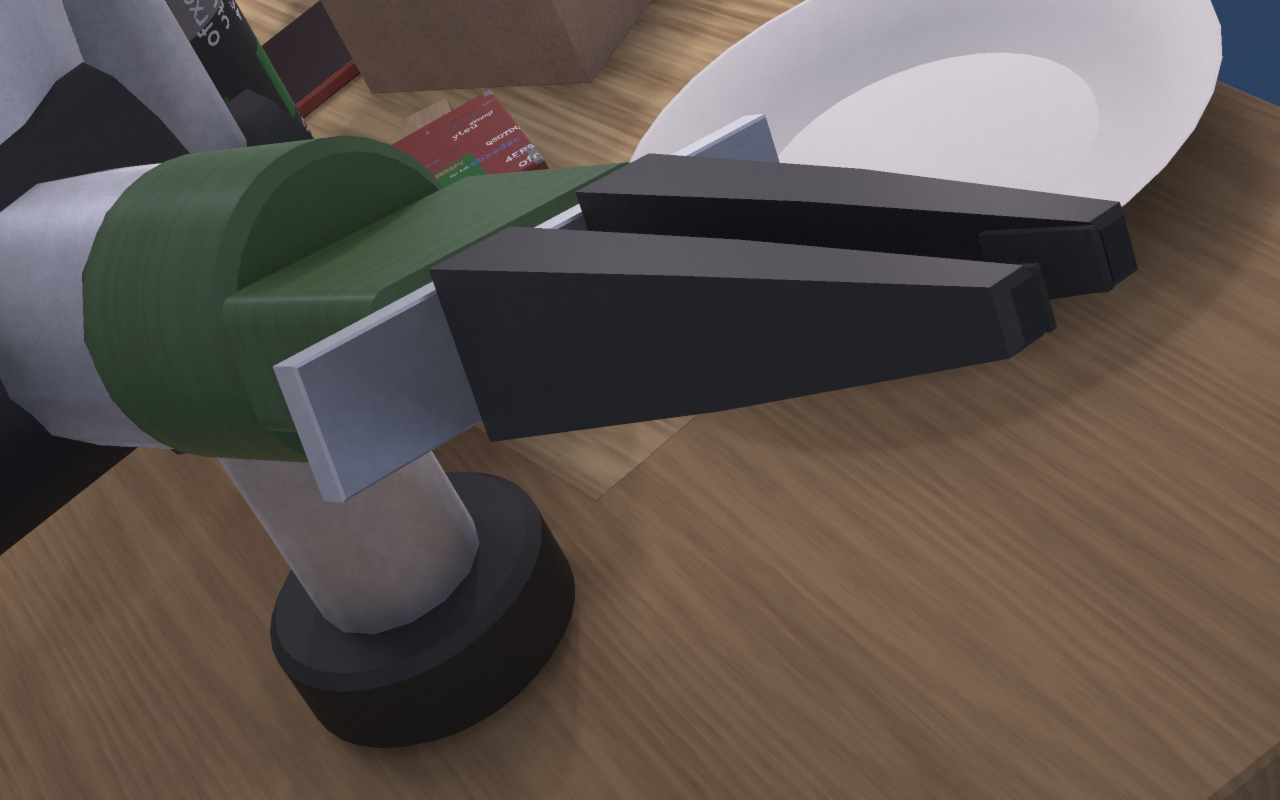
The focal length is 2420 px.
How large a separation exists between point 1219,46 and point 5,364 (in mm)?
497

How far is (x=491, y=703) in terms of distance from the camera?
75.3 centimetres

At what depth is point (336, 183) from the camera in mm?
426

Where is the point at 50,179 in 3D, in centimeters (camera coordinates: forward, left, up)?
(49.2, 12.0, 4.5)

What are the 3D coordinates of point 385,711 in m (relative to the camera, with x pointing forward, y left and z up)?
(0.748, 0.079, -0.096)

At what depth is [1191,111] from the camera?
81.5cm

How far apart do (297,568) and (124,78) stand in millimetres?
180

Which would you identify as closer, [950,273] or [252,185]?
[950,273]

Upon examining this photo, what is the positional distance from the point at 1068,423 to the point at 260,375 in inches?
15.93

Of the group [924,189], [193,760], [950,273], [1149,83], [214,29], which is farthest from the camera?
[214,29]

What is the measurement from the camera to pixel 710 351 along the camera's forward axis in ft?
1.107

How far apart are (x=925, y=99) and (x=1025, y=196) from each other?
59.7 centimetres

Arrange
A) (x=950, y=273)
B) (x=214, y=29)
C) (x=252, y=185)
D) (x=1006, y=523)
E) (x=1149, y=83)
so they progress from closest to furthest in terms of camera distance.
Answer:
(x=950, y=273), (x=252, y=185), (x=1006, y=523), (x=1149, y=83), (x=214, y=29)

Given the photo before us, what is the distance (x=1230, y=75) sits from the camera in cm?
230.8

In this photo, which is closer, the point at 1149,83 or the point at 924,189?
the point at 924,189

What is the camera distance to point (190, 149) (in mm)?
655

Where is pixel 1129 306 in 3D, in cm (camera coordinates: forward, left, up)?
(78.8, -15.9, 3.0)

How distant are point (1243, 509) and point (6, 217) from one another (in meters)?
0.376

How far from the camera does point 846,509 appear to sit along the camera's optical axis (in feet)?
2.517

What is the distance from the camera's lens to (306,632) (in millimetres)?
769

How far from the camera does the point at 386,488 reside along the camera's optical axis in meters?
0.729

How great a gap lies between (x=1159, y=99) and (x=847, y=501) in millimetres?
193

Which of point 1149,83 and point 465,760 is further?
point 1149,83
